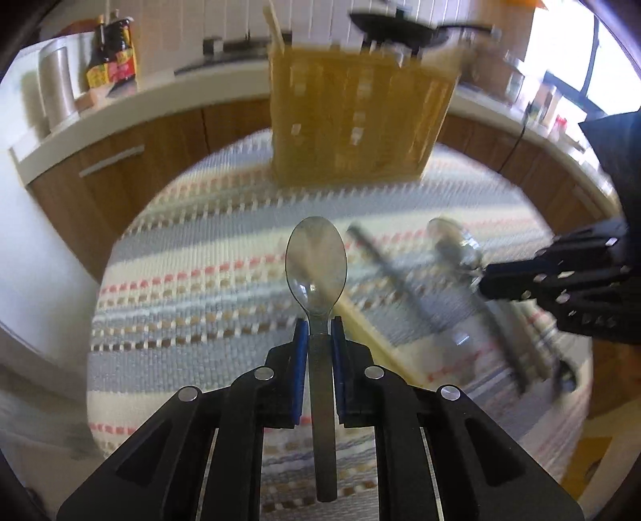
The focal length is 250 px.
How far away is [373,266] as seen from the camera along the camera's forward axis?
19.9 cm

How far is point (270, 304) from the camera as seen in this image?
17.3 cm

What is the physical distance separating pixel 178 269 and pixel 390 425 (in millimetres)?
193

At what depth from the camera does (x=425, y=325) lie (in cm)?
17.2

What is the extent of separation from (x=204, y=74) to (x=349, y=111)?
222 millimetres

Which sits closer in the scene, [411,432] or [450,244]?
[411,432]

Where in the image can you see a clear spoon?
(315, 263)

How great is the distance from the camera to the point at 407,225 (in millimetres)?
231

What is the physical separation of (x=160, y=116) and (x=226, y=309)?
1.012 feet

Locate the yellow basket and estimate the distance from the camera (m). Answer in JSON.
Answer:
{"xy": [363, 120], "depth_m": 0.196}

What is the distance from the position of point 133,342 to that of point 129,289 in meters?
0.05

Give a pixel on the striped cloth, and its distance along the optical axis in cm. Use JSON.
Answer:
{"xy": [192, 257], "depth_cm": 19.0}

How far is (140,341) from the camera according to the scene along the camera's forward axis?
14.3 centimetres

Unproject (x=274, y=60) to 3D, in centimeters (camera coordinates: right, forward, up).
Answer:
(-3.6, 13.7, 15.8)

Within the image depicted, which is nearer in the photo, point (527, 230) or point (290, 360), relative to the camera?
point (290, 360)

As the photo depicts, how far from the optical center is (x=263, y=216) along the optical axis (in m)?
0.22

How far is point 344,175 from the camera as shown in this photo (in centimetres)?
24.7

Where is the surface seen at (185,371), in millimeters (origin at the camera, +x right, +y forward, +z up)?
(-92, 138, -71)

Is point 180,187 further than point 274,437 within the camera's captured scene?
Yes

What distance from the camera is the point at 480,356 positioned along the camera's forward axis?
0.16m
